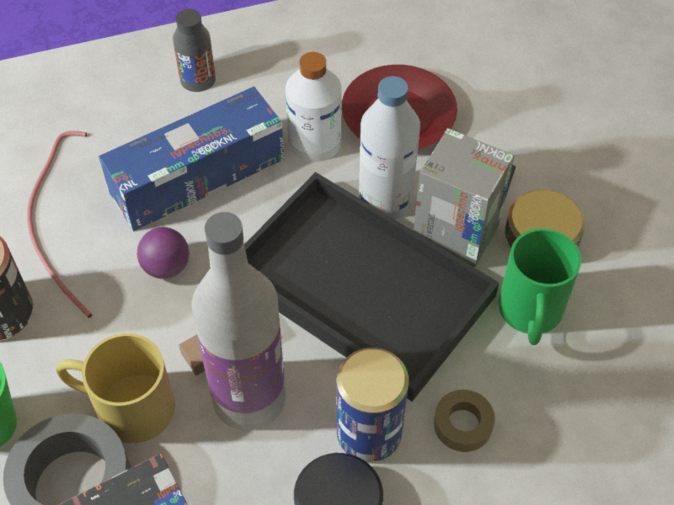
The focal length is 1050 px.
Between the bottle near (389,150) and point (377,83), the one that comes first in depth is the bottle near (389,150).
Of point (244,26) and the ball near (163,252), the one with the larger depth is point (244,26).
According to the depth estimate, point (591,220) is 1211 mm from the camera.
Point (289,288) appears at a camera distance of 1155 mm.
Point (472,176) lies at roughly 1084 mm from the camera.
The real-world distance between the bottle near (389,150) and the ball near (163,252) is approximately 264 mm.
